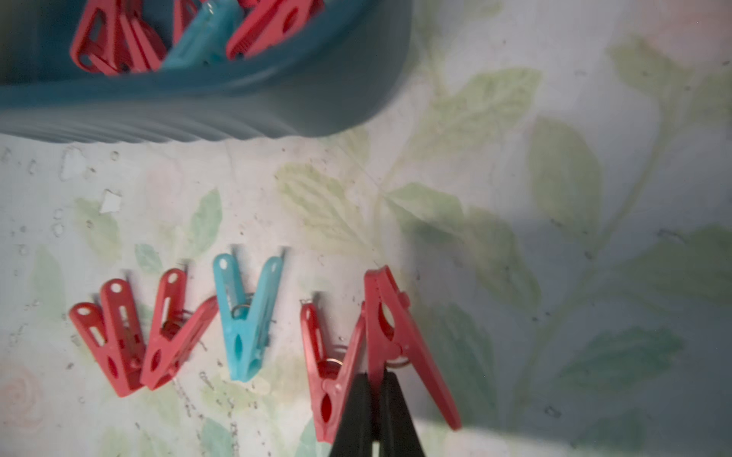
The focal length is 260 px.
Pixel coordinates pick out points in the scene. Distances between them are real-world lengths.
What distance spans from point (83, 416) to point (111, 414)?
0.069 feet

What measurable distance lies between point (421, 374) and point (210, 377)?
0.11 meters

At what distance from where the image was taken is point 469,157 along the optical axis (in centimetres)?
11.1

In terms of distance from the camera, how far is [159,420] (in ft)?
0.46

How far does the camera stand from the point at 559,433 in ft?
0.34

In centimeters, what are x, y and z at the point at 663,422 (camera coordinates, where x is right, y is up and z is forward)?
(11.3, -6.7, 9.8)

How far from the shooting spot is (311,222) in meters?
0.12

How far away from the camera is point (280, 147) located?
0.416 feet

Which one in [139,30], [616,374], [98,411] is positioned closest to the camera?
[616,374]

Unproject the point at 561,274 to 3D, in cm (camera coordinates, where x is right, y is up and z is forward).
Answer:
(7.8, -1.4, 10.4)

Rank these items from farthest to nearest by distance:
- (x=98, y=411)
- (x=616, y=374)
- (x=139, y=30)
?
(x=98, y=411) > (x=139, y=30) > (x=616, y=374)

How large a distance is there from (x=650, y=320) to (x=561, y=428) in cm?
5.3

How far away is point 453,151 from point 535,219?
0.141ft

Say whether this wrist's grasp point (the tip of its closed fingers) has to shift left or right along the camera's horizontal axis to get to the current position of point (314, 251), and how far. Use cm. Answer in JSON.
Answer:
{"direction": "left", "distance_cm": 2.7}

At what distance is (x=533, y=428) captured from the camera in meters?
0.11

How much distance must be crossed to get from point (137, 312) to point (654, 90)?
260mm

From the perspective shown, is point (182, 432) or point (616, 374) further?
point (182, 432)

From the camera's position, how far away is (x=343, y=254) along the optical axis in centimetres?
12.1

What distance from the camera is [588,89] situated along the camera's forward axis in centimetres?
10.3

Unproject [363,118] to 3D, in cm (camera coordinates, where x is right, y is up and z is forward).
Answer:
(-0.2, 4.9, 11.5)

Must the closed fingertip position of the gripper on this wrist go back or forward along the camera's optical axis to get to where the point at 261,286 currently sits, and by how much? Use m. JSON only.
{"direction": "forward", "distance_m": 0.021}

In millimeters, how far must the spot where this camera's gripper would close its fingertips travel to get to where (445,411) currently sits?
35

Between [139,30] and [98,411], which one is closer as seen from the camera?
[139,30]

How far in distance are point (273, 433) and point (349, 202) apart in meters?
0.11

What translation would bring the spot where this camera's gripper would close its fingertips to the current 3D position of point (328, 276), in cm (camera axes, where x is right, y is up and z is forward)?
(-2.0, 3.3, 2.7)

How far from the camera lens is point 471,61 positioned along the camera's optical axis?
0.362ft

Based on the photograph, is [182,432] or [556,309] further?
[182,432]
